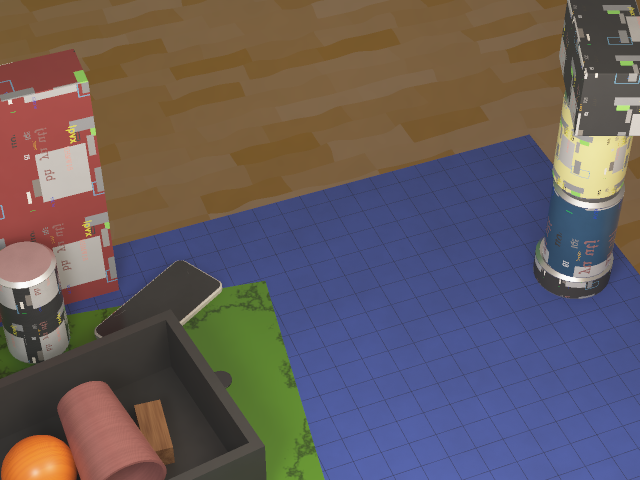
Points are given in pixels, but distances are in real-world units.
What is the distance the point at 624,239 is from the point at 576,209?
134.7 cm

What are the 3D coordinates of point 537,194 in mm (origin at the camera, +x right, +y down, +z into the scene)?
(258, -54, 1646)

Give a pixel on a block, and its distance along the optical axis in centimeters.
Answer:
(155, 429), 136.0 centimeters

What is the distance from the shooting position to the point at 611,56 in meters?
1.294

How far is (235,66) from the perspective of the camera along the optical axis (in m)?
3.134

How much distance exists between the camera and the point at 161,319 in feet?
4.594

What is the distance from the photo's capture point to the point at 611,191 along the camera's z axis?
55.85 inches

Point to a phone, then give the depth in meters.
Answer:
(163, 295), 1.516 meters

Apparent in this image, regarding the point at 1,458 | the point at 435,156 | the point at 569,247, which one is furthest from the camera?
the point at 435,156

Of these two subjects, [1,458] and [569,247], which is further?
[569,247]

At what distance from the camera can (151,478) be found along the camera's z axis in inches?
51.80

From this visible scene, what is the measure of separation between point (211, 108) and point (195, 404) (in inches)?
66.09

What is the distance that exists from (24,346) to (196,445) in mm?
213

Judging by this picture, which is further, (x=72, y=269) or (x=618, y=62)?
(x=72, y=269)

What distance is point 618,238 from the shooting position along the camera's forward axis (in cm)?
273.4

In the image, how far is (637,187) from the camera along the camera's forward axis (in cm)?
284.1

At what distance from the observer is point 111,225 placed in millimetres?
2763

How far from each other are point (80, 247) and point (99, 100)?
162.5 centimetres

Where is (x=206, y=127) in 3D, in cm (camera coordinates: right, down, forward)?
(-24.3, -24.1, 298.0)
